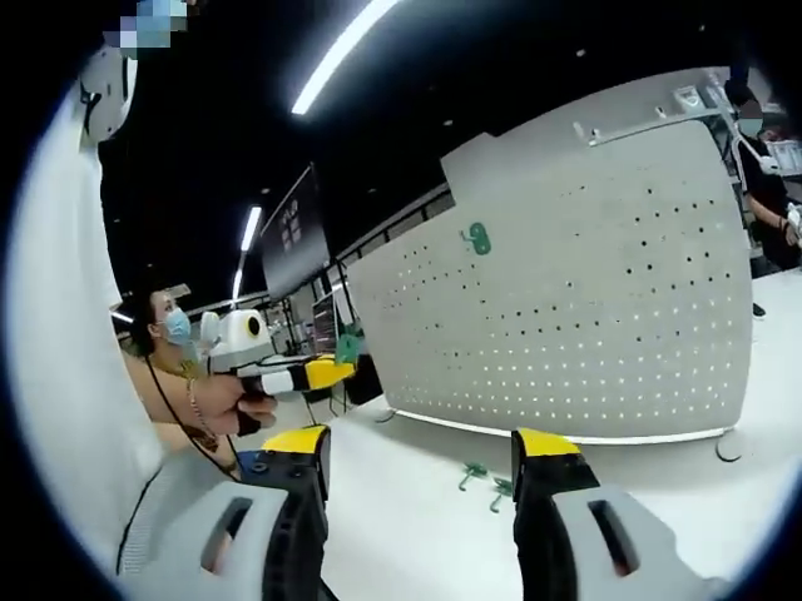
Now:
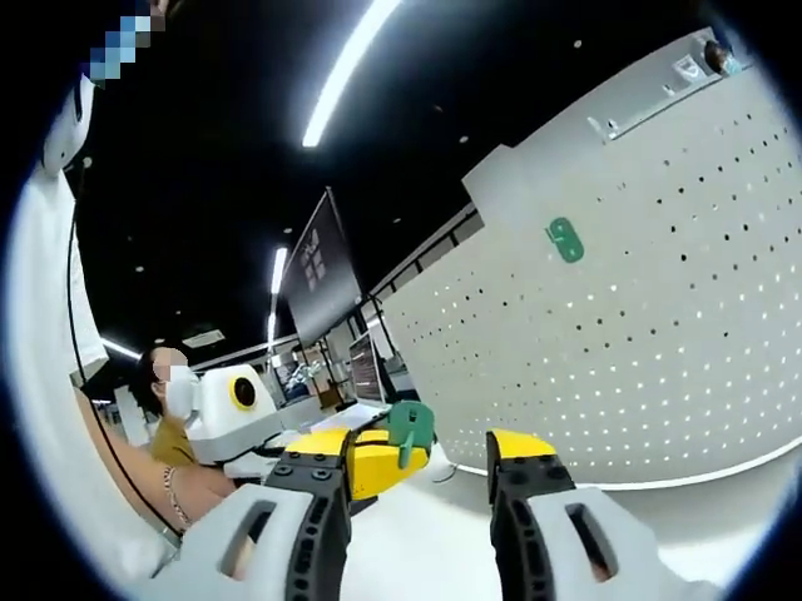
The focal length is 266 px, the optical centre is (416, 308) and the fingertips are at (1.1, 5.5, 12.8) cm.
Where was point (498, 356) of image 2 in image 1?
[444, 329]
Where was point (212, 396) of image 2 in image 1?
[234, 327]
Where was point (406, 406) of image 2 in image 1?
[345, 338]
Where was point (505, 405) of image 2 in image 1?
[444, 367]
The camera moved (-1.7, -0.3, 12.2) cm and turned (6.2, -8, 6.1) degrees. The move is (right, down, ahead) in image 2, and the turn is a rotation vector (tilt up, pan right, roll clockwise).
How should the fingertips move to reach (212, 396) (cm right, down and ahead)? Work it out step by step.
Match in image 1: (234, 327)
Lens distortion: too large to triangulate
Depth by eye ≈ 13.5 cm
Right of the camera ≈ -14.0 cm
Down from the camera ≈ 6.1 cm
Offset = (right, down, depth) − fingertips = (-14.0, 6.1, 13.5) − (1.1, 5.5, 12.8) = (-15.1, 0.6, 0.7) cm
Between the fingers? no
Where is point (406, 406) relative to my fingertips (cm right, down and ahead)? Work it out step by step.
Match in image 1: (345, 338)
Lens distortion: too large to triangulate
Depth by eye ≈ 14.2 cm
Right of the camera ≈ -0.5 cm
Down from the camera ≈ 5.5 cm
Offset = (right, down, depth) − fingertips = (-0.5, 5.5, 14.2) − (1.1, 5.5, 12.8) = (-1.6, 0.0, 1.4) cm
Between the fingers? maybe
